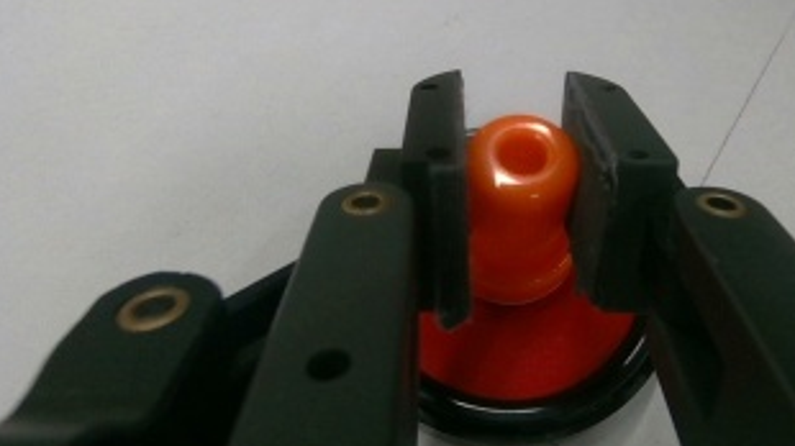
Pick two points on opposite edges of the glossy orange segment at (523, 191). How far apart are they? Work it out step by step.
True span ≈ 3.2 cm
Opposite edges: (523, 116), (523, 303)
Span in the image = 303 − 116 = 187 px
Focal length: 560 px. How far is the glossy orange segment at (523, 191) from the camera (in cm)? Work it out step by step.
Depth = focal length × true span ÷ span in the image = 560 × 3.2 ÷ 187 = 9.6 cm
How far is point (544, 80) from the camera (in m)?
0.155
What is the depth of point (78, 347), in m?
0.051
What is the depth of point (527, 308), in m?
0.095
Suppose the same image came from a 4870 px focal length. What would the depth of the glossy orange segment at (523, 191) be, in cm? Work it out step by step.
Depth = focal length × true span ÷ span in the image = 4870 × 3.2 ÷ 187 = 83.3 cm
